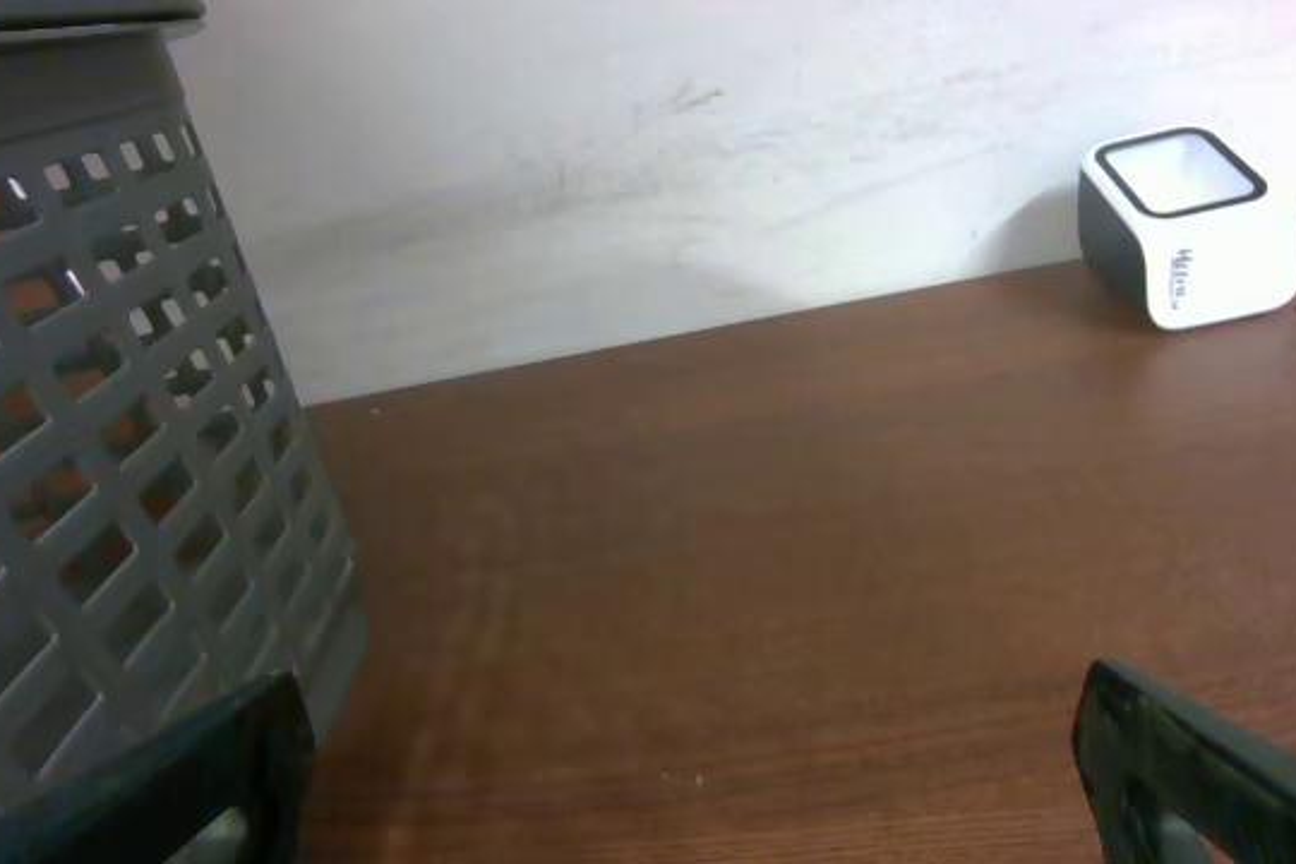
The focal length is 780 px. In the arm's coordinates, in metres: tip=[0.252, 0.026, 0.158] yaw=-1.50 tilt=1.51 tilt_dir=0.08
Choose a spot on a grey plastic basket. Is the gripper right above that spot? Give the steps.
Grey plastic basket: at (145, 565)
Going straight down, the gripper lands: below the picture
Error right in the picture ≈ -0.181 m
Error up in the picture ≈ 0.118 m
Picture right, in the arm's axes = (cos(yaw), sin(yaw)) = (cos(-1.50), sin(-1.50)) = (0.071, -0.997)
Picture up, in the arm's axes = (-sin(yaw), cos(yaw)) = (0.997, 0.071)
Move = error right · picture right + error up · picture up = -0.181 · (0.071, -0.997) + 0.118 · (0.997, 0.071) = (0.105, 0.189) m
New position = tip + move = (0.252, 0.026) + (0.105, 0.189) = (0.357, 0.215) m
Distance to move = √(0.105² + 0.189²) = 0.216 m
Lined up (within 0.02 m)? 0.216 ≥ 0.02, so no
